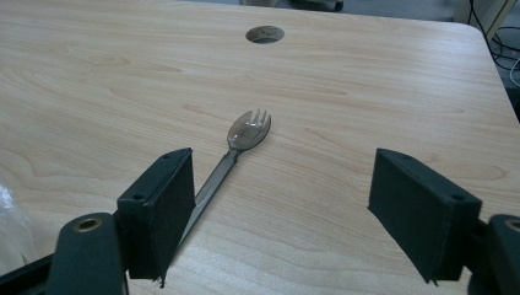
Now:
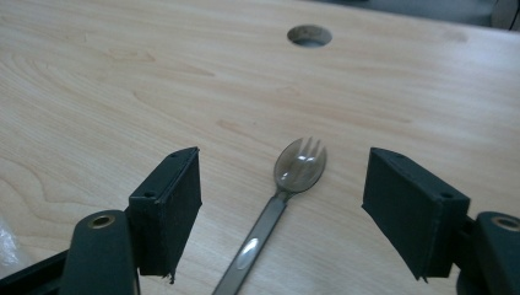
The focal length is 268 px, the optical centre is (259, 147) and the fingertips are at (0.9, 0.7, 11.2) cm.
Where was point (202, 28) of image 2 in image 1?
[172, 35]
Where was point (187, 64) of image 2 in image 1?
[157, 64]
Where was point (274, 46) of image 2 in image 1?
[234, 44]
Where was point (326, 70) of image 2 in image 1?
[278, 60]
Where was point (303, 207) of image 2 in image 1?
[251, 161]
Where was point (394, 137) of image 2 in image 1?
[331, 106]
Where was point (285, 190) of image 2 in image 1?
[235, 149]
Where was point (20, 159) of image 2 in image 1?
[11, 147]
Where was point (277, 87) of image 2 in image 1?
[235, 76]
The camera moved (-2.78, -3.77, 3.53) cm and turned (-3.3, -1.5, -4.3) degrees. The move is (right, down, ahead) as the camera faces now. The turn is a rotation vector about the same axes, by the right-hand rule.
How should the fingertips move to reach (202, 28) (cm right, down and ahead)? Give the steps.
In image 1: (172, 35)
Lens distortion: small
Corrected for the turn = (172, 35) rotated by (3.3, 1.5, 4.3) degrees = (187, 11)
Disparity in y = 11 - 28 = -17 px
Pixels from centre = 11 - 147 = -136 px
Depth = (focal length * move down - pixels from centre * move ahead) / disparity = (268 * (-3.77) - (-136) * 3.53) / (-17) = (-1010.36 - (-480.08)) / (-17) = -530.28 / (-17) = 31.2 cm
Right of the camera = (x - centre x) * depth / focal length = (202 - 259) * 31.2 / 268 = -6.6 cm
Down from the camera = (y - centre y) * depth / focal length = (28 - 147) * 31.2 / 268 = -13.9 cm
Offset = (right, down, depth) - fingertips = (-6.6, -13.9, 31.2) - (0.9, 0.7, 11.2) = (-7.5, -14.6, 20.0) cm
Is that point where the fingertips would close? no
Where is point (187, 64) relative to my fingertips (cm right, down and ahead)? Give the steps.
In image 1: (157, 64)
Lens distortion: small
Corrected for the turn = (157, 64) rotated by (3.3, 1.5, 4.3) degrees = (170, 40)
Disparity in y = 40 - 64 = -24 px
Pixels from centre = 40 - 147 = -107 px
Depth = (focal length * move down - pixels from centre * move ahead) / disparity = (268 * (-3.77) - (-107) * 3.53) / (-24) = (-1010.36 - (-377.71)) / (-24) = -632.65 / (-24) = 26.4 cm
Right of the camera = (x - centre x) * depth / focal length = (187 - 259) * 26.4 / 268 = -7.1 cm
Down from the camera = (y - centre y) * depth / focal length = (64 - 147) * 26.4 / 268 = -8.2 cm
Offset = (right, down, depth) - fingertips = (-7.1, -8.2, 26.4) - (0.9, 0.7, 11.2) = (-8.0, -8.9, 15.2) cm
Is that point where the fingertips would close? no
